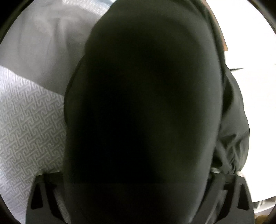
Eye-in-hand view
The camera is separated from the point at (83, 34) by 7.6 cm.
